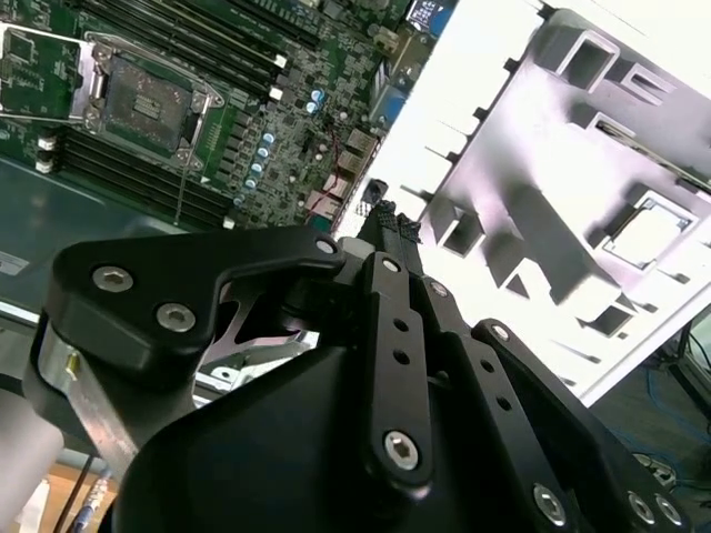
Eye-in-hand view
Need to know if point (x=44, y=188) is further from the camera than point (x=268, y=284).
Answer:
yes
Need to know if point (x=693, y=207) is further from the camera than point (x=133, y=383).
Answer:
yes
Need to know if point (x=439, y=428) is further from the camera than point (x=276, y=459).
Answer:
yes
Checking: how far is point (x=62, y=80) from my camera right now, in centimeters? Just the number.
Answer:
32
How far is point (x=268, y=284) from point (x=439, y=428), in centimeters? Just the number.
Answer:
5
